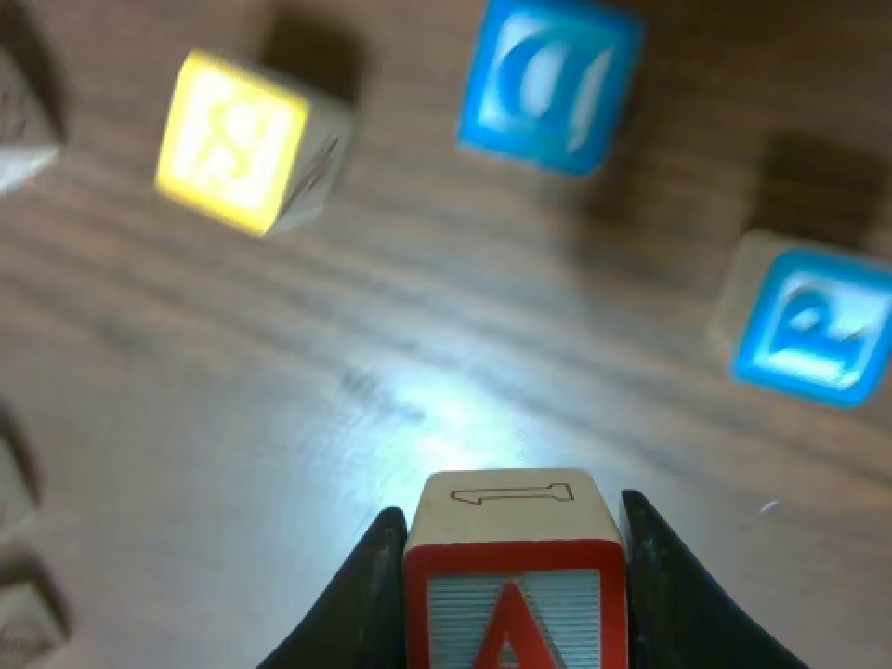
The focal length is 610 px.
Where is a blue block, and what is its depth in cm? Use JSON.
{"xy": [833, 305], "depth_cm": 12.6}
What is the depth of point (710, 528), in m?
0.18
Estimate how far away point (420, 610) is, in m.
0.08
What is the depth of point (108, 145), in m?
0.17
